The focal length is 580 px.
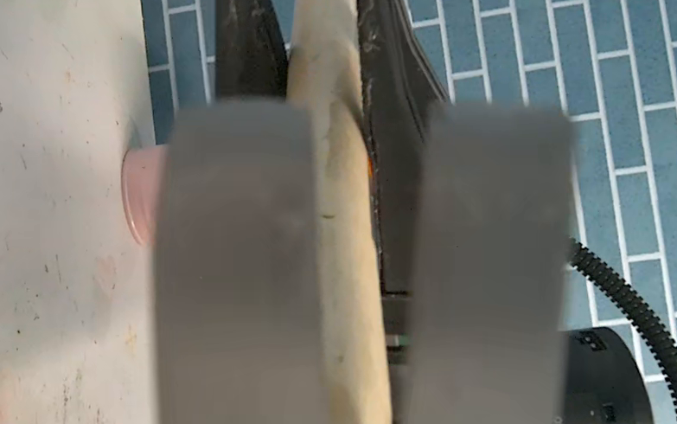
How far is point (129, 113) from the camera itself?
0.55 metres

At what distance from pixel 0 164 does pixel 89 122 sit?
0.430 ft

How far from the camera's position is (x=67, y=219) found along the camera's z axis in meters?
0.41

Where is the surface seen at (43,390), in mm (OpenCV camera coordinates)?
(-184, 103, 360)

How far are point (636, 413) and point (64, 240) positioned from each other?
0.36 m

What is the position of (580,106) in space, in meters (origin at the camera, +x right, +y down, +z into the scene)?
(0.271, -0.111, 0.656)

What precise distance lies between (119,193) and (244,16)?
43.7cm

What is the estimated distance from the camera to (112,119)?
0.51m

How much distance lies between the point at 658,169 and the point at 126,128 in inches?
22.35

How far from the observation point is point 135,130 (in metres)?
0.57

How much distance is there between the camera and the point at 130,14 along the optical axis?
58.5cm

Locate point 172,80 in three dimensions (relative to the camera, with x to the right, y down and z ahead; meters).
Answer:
(-0.185, -0.135, 0.634)

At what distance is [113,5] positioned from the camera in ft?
1.77

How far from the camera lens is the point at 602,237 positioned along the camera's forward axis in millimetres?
654

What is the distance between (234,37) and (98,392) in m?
0.40

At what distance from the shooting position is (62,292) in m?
0.40

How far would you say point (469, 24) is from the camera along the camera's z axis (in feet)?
2.15
